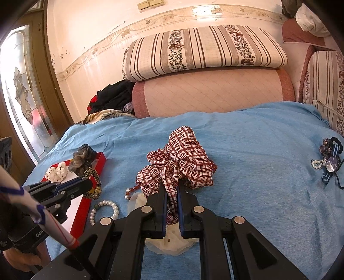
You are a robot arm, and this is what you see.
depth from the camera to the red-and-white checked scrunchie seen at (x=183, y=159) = 0.119 m
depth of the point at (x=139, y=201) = 0.191 m
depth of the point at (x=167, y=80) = 0.514 m
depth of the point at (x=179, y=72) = 0.489 m
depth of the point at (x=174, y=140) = 0.135 m
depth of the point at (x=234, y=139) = 0.303 m
